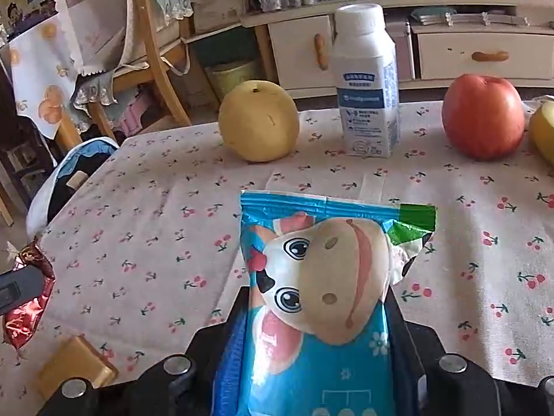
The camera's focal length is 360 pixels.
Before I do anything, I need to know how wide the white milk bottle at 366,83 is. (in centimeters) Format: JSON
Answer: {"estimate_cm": 5.3}
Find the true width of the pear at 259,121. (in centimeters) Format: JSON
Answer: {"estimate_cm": 8.1}
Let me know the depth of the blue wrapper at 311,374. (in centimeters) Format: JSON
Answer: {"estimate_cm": 8.8}
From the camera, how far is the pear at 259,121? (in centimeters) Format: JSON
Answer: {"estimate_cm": 32.0}
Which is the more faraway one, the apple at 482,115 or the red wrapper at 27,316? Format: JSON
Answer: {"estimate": "apple"}
